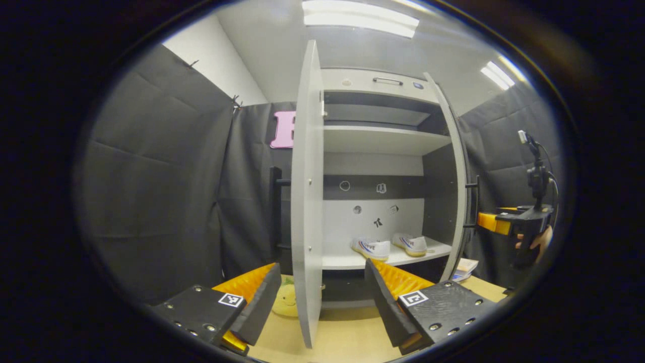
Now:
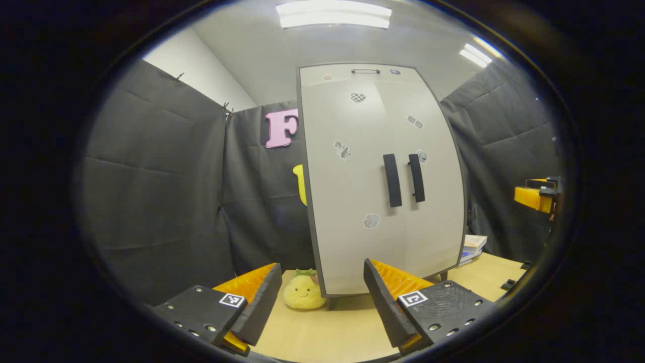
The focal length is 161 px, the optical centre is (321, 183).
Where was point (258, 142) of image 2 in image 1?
[262, 141]
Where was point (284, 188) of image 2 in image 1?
[282, 190]
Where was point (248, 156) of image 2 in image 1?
[250, 153]
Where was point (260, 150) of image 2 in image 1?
[263, 149]
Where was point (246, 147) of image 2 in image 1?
[250, 144]
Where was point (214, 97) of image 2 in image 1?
[225, 88]
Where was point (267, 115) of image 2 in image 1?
[276, 113]
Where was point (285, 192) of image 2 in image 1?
[283, 195]
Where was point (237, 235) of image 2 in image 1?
[229, 233]
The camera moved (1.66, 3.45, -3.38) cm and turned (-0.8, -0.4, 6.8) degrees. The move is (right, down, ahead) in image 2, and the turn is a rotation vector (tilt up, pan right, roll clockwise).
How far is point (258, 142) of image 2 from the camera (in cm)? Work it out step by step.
In image 1: (262, 141)
Lens distortion: too large to triangulate
Depth ≈ 121.0 cm
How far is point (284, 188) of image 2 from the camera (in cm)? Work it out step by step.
In image 1: (282, 190)
Lens distortion: small
With the camera's turn undone = (282, 190) rotated by (0.8, 0.4, -6.8) degrees = (284, 192)
Disparity in y = 192 - 188 = 4 px, too small to triangulate
Depth ≈ 114.5 cm
